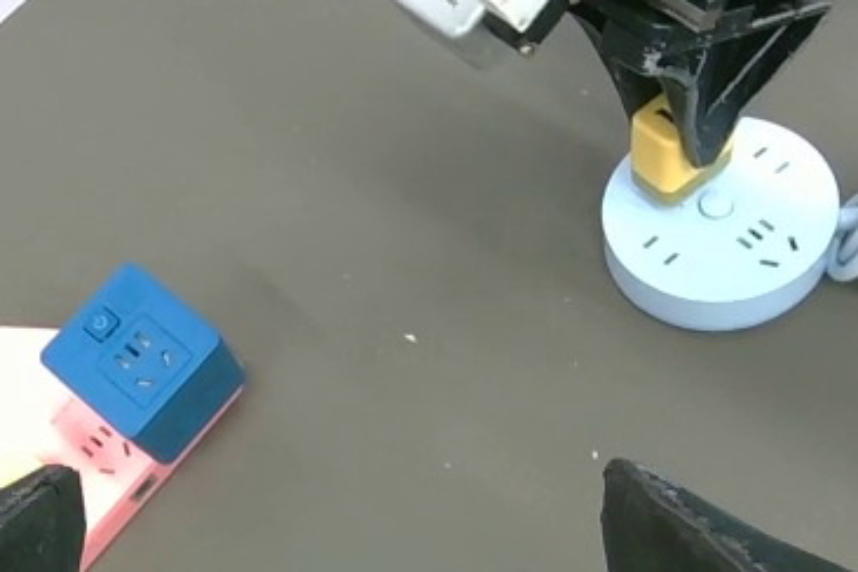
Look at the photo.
To reach the pink power strip from the image centre, should the gripper move away from or towards the image's left edge?
Towards
If you trim the photo inward from its right edge, which gets cut off first, the pink power strip or the yellow plug near (666, 176)?
The yellow plug
If someone viewed this photo upside down, would the yellow plug near (666, 176) look higher than the pink power strip to them?
No
Which way does the yellow plug near (666, 176) travel if it's shoved outward, away from the photo's middle, left or right?
Right
